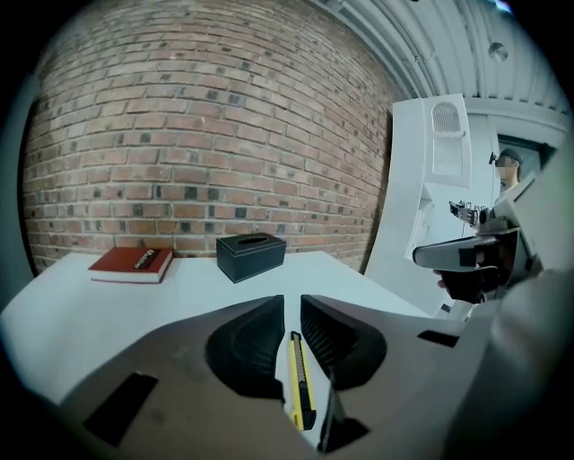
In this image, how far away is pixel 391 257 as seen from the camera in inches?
30.57

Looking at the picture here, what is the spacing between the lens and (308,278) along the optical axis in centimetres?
42.9

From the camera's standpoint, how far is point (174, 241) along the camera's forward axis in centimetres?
38.9

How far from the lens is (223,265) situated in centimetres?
37.1

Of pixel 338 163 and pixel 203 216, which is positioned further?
pixel 338 163

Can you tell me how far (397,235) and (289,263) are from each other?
0.76 meters

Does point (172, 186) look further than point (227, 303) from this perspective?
Yes

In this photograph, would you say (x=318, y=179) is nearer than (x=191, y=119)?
No

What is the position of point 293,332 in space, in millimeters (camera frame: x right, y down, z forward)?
(9, 200, 225)

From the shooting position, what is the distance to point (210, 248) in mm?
457

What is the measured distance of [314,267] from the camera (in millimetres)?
508

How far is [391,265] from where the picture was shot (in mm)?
774

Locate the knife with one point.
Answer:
(297,378)

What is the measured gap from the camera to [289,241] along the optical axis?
2.022 ft

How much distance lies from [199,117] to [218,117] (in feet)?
0.20

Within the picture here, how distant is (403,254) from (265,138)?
38.95 inches

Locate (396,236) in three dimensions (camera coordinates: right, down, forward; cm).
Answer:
(70.8, 4.6, 75.1)

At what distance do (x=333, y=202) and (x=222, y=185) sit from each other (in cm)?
52.5
